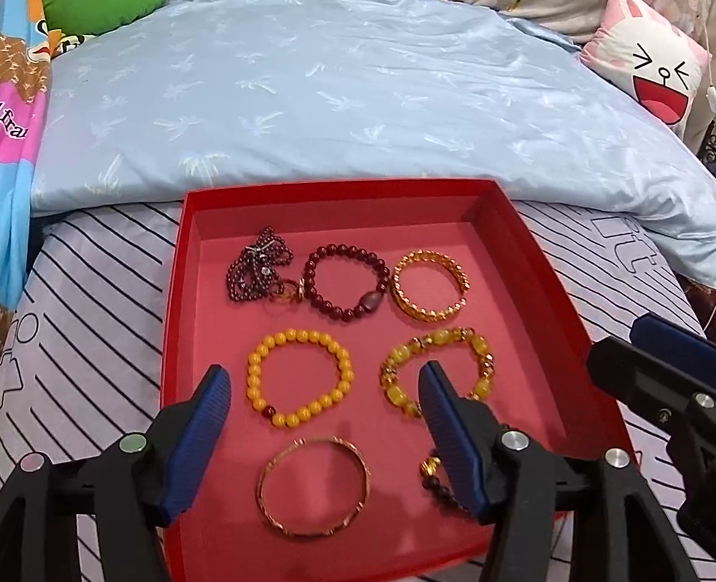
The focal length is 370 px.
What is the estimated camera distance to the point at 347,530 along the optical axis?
168 mm

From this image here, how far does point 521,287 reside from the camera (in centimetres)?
26.3

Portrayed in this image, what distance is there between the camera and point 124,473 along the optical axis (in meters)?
0.060

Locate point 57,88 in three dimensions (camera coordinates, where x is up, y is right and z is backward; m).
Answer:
(0.274, -0.405, -0.327)

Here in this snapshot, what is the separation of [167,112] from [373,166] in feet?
0.707

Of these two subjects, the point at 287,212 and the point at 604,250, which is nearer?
the point at 287,212

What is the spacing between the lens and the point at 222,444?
0.185 m

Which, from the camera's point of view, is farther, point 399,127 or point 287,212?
point 399,127

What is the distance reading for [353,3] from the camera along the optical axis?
0.640 metres

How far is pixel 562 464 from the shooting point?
0.242ft

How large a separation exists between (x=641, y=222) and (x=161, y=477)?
551 mm

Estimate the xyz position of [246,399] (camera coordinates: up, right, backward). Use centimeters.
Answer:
(-6.4, -6.4, -20.4)

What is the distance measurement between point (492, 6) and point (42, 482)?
1235 mm

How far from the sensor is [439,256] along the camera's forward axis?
0.924 feet

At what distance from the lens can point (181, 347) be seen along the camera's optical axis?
0.191 m

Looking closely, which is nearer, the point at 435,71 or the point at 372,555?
the point at 372,555

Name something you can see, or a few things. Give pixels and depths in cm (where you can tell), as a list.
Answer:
- dark red bead bracelet (346, 280)
- yellow bead bracelet (300, 377)
- dark beaded strand (255, 268)
- pink face cushion (655, 59)
- thin gold bangle (315, 486)
- red tray (552, 295): 23.1 cm

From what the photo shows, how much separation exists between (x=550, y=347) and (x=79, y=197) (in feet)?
1.269
